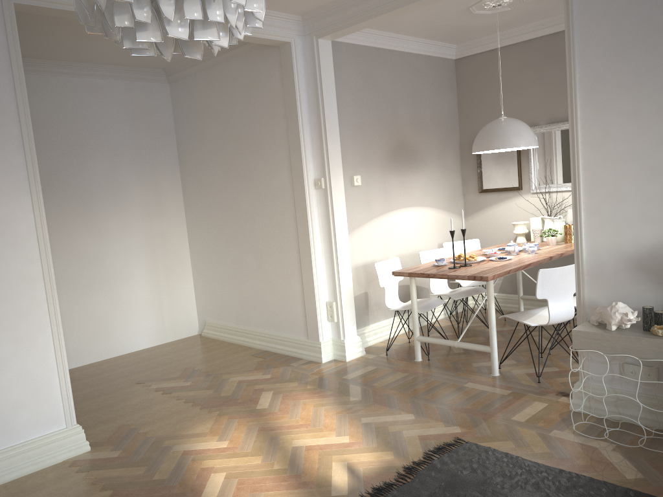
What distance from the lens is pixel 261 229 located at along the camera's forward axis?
519cm

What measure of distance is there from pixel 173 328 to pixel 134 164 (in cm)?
173

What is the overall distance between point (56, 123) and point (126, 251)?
1.33 m

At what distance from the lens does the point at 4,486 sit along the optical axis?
123 inches

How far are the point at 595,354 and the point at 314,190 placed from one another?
2463mm

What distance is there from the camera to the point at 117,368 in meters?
5.21

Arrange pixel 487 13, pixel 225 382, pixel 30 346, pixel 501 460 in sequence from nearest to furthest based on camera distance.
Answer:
pixel 501 460 < pixel 30 346 < pixel 225 382 < pixel 487 13

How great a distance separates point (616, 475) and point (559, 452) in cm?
31

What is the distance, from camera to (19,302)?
323 cm

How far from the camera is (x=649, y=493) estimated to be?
2487mm

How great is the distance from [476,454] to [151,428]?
2063 mm

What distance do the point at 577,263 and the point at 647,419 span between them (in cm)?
91

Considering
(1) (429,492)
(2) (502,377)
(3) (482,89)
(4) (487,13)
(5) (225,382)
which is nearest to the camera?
(1) (429,492)

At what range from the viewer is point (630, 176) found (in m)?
3.03

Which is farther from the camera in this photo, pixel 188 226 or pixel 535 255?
pixel 188 226

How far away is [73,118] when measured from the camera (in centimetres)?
531

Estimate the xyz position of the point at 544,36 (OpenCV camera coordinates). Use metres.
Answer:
(1.99, -2.06, 5.36)

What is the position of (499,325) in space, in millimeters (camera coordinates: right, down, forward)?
(1597, 649, 5457)

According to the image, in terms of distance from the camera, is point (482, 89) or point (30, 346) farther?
point (482, 89)

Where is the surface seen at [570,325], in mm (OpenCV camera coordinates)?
(2188, 619, 5252)

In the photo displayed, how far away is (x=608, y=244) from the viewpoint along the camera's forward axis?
3.15 metres

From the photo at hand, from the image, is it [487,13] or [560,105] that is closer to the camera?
[487,13]

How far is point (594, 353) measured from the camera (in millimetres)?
3304
